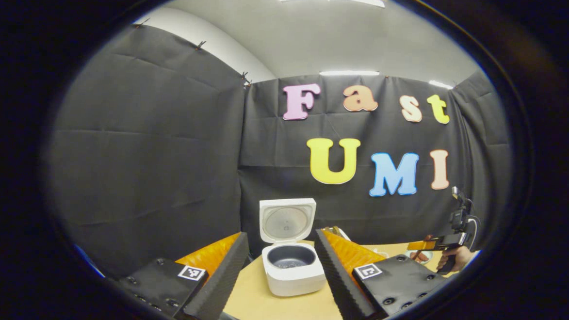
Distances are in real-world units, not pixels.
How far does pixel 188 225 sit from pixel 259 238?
2.038 ft

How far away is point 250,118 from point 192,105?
1.742 ft

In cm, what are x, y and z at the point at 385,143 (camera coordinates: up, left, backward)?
(12.6, -67.2, -86.4)

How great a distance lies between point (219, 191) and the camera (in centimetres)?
94.1

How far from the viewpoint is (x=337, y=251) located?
3.65 inches

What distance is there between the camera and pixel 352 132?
95.8 cm

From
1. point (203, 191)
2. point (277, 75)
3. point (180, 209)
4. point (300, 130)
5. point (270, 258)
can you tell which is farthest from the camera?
point (277, 75)

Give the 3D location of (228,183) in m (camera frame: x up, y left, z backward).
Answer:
(-0.189, 0.396, -1.037)

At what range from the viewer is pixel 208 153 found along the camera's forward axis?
891mm

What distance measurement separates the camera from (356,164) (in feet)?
3.040

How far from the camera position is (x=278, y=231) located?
0.661m

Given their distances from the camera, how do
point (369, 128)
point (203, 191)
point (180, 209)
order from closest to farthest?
point (180, 209)
point (203, 191)
point (369, 128)

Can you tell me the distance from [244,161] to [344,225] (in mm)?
907

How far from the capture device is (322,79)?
42.88 inches

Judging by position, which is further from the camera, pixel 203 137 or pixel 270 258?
pixel 203 137

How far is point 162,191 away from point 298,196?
839 millimetres

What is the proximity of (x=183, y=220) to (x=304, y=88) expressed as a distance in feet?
4.403

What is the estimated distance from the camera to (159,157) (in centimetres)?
57.1

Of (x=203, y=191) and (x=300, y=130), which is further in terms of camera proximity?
(x=300, y=130)

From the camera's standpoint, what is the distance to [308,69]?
276.1cm

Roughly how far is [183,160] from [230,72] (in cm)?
93.6

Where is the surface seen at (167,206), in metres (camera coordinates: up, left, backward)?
(-0.263, 0.584, -0.579)

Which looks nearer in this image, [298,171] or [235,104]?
[298,171]
